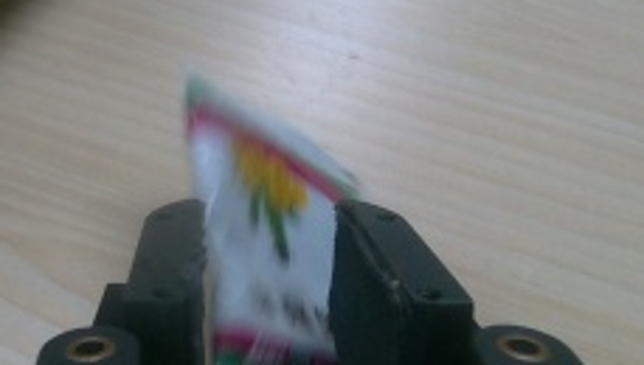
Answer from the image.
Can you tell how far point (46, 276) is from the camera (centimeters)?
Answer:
Depth: 13.8 centimeters.
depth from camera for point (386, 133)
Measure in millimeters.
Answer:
I'd say 198 millimeters.
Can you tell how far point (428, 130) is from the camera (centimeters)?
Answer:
About 20.3 centimeters.
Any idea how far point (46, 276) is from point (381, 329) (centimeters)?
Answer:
roughly 9.2 centimeters
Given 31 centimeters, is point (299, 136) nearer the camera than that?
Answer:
yes
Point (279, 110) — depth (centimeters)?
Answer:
It's about 19.5 centimeters away.
